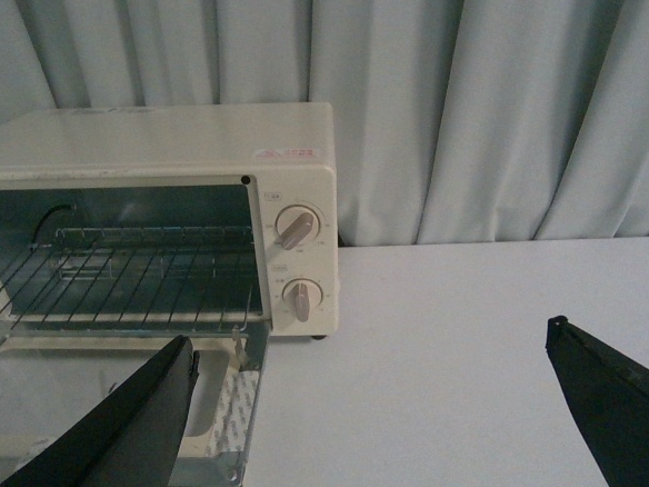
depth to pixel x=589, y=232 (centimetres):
61.1
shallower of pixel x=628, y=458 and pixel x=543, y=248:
pixel x=628, y=458
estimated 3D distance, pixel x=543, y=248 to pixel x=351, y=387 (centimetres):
36.3
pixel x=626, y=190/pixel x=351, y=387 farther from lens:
pixel x=626, y=190
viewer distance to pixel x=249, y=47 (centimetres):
47.4
